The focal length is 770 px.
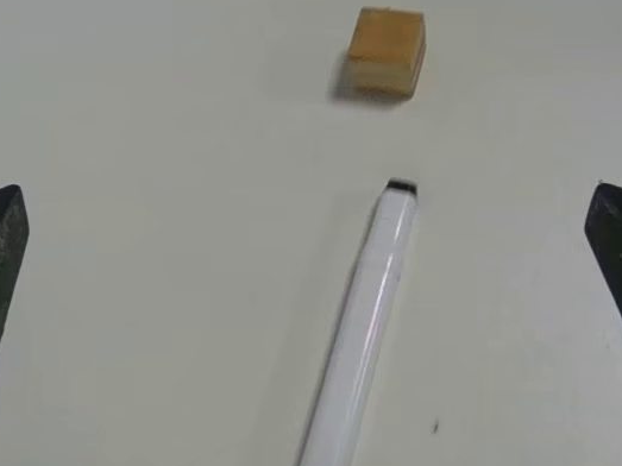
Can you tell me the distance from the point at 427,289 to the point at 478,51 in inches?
4.16

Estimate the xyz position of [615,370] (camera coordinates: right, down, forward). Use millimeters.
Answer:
(105, 47, 277)

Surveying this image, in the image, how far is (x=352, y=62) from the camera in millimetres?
308

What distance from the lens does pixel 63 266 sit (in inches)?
12.19

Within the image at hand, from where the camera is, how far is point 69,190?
1.055ft

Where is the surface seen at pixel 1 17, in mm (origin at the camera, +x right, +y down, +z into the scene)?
(-150, -105, 357)

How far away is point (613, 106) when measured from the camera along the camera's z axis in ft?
1.02

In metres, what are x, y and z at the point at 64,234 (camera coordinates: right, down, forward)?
(-0.104, 0.001, 0.315)

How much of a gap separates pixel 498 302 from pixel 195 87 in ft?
0.51

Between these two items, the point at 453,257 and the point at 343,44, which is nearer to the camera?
the point at 453,257

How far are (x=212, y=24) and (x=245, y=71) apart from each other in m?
0.03

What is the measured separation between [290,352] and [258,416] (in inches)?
1.04

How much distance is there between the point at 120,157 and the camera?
325mm

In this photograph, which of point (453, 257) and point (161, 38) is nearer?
point (453, 257)

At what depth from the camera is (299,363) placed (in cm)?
28.7

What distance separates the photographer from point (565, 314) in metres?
0.29

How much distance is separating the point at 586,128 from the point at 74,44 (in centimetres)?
22.6

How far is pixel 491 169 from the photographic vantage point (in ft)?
1.01

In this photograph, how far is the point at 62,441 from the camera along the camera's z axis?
0.939 ft

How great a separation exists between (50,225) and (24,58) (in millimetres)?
87

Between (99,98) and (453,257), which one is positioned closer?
(453,257)
